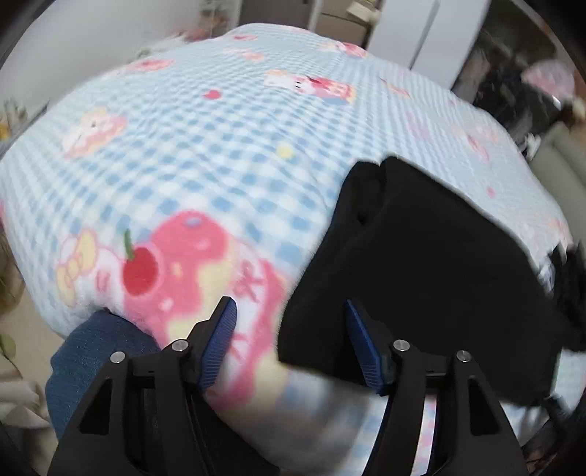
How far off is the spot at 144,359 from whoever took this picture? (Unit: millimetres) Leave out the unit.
60
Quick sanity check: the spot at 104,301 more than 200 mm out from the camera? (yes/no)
no
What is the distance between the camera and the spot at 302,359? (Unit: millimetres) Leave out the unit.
99
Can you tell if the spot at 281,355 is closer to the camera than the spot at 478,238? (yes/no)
yes
